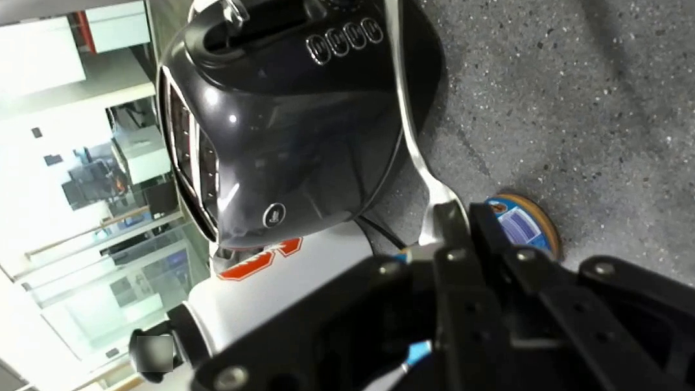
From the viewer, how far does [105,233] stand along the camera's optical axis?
213.92 inches

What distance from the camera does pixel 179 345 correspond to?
1.785 ft

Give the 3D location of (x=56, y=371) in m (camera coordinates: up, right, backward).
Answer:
(-1.889, -3.116, -5.362)

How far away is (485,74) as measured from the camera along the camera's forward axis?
0.339m

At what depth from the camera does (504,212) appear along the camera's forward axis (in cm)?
33.2

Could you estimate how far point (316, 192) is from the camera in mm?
398

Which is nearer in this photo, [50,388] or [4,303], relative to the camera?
[4,303]

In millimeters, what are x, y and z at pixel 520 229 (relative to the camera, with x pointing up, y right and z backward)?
(-24, 121, -326)

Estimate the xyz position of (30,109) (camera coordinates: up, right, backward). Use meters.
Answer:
(0.760, -2.794, -4.361)

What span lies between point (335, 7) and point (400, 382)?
0.998ft

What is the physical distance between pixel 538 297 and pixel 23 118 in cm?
514.1

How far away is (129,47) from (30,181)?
1675 millimetres

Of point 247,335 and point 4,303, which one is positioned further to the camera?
point 4,303

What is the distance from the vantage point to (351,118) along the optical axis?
1.160 ft

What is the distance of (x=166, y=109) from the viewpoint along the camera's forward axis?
0.401m

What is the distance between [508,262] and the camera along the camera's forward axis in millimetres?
125

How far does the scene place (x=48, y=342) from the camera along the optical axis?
521.6 centimetres

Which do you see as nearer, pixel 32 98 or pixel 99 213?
pixel 32 98

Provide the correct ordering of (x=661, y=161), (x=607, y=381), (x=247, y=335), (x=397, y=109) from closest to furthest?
(x=607, y=381)
(x=247, y=335)
(x=661, y=161)
(x=397, y=109)

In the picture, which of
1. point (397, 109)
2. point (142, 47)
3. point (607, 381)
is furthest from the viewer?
point (142, 47)

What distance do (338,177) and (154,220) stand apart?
5689 mm

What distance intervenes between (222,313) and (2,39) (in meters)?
4.534

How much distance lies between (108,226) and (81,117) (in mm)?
1264
